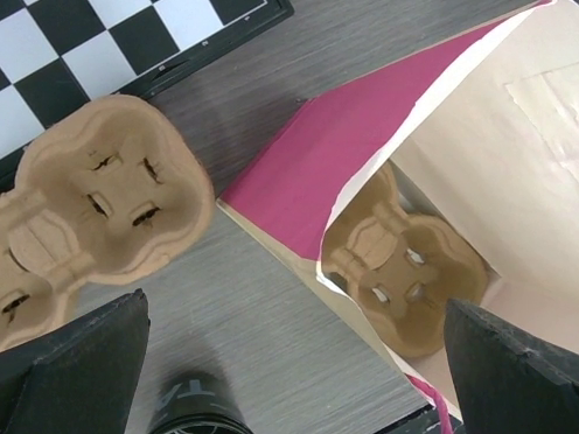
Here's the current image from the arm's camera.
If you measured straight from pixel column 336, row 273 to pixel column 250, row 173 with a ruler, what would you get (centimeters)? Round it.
10 cm
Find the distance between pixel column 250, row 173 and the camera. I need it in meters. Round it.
0.35 m
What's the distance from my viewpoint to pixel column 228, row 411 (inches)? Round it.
14 in
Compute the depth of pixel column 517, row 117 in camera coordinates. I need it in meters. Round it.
0.22 m
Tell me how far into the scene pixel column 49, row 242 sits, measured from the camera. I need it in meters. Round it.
0.31 m
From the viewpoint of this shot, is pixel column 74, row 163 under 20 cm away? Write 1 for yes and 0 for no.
0
